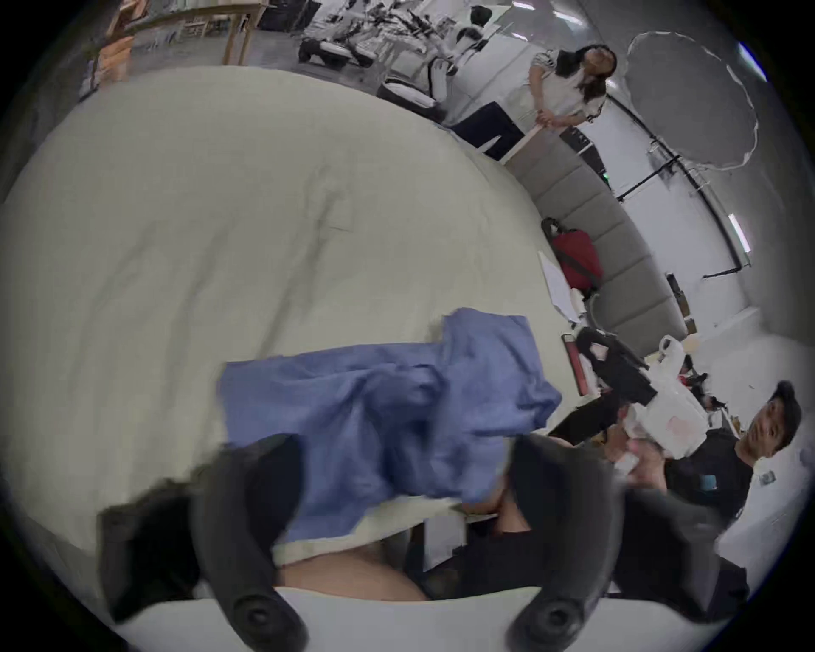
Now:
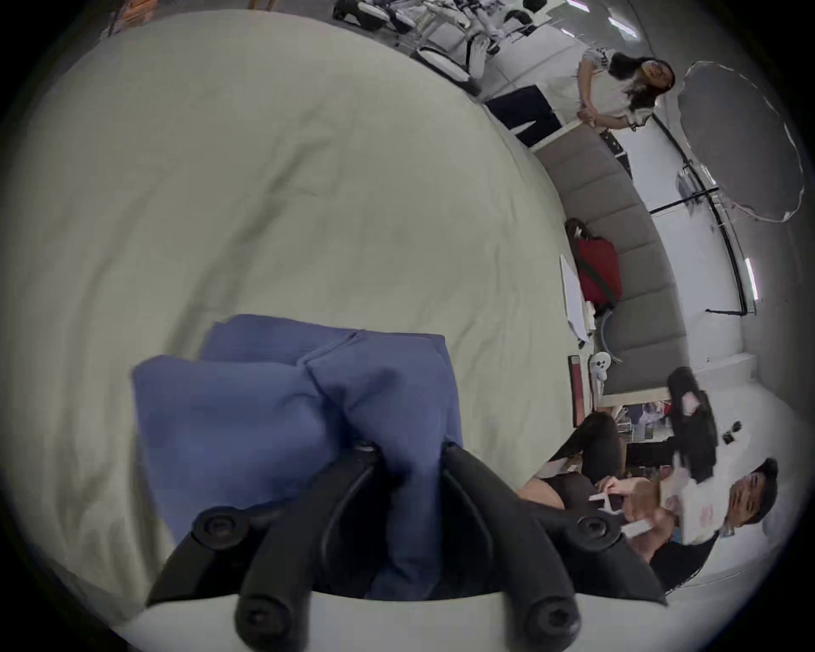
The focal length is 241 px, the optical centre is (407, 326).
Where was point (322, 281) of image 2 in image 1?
[362, 284]
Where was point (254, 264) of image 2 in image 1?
[316, 275]
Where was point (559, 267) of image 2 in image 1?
[540, 262]
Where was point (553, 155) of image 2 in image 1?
[522, 164]
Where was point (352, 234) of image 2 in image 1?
[374, 254]
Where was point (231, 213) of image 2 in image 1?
[292, 243]
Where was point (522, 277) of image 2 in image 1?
[505, 273]
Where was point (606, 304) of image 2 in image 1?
[591, 288]
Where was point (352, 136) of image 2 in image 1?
[358, 183]
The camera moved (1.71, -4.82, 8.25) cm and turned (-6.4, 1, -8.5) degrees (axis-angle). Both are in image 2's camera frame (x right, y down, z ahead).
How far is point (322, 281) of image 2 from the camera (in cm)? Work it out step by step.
Same point in image 1: (362, 284)
Lens distortion: small
With the camera's turn undone = (362, 284) rotated by (6.4, -1, 8.5) degrees = (365, 249)
Parallax in x = 365 - 322 = 43 px
Pixels from centre = 365 - 407 = -42 px
Depth = (focal length * move right - pixels from centre * move ahead) / parallax = (241 * 1.71 - (-42) * 8.25) / 43 = (412.11 - (-346.5)) / 43 = 758.61 / 43 = 17.6 cm
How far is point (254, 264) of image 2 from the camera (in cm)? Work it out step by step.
Same point in image 1: (316, 275)
Lens distortion: too large to triangulate
Depth ~ 13.8 cm
